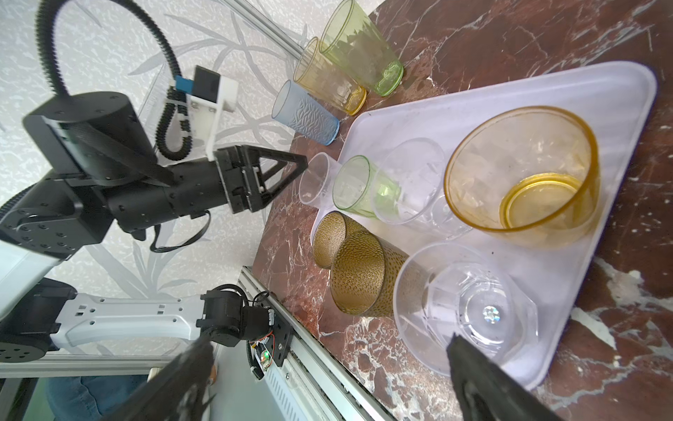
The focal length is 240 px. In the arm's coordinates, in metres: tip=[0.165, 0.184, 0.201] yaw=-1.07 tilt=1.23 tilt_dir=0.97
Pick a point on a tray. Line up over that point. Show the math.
Tray: pixel (608, 92)
Going straight down, the gripper lands at: (512, 357)
Error right in the image ≈ 0.131 m
Error up in the image ≈ 0.177 m
Image right, in the arm's axes = (cos(yaw), sin(yaw)) = (cos(-1.07), sin(-1.07)) = (0.480, -0.877)
Image up, in the arm's axes = (-sin(yaw), cos(yaw)) = (0.877, 0.480)
Move = error right × image right + error up × image up = 0.131 × (0.480, -0.877) + 0.177 × (0.877, 0.480) = (0.218, -0.030) m
Target = tip + move = (0.165, 0.184) + (0.218, -0.030) = (0.383, 0.154) m
Length of the move = √(0.218² + (-0.030)²) = 0.220 m
Lined up already (within 0.02 m)? 0.220 ≥ 0.02, so no
